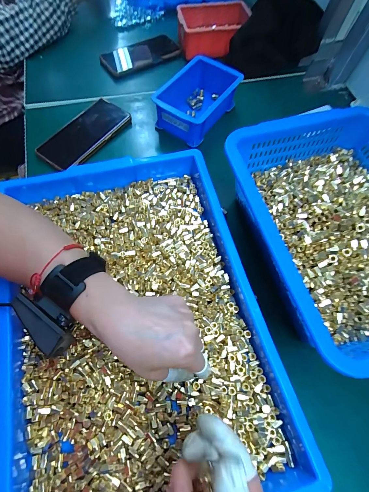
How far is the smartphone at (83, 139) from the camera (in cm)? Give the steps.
Edge pixels: (48, 163), (119, 107)
Real size across the view ≈ 15.7 cm
Size in the image = √((119 − 48)² + (163 − 107)²) = 90 px
Focal length ≈ 250 px
Depth = focal length × real size / size in the image = 250 × 15.7 / 90 = 43.6 cm
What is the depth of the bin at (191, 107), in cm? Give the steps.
Edge pixels: (225, 65), (165, 131)
Real size across the view ≈ 15.8 cm
Size in the image = √((225 − 165)² + (131 − 65)²) = 89 px
Depth = focal length × real size / size in the image = 250 × 15.8 / 89 = 44.4 cm
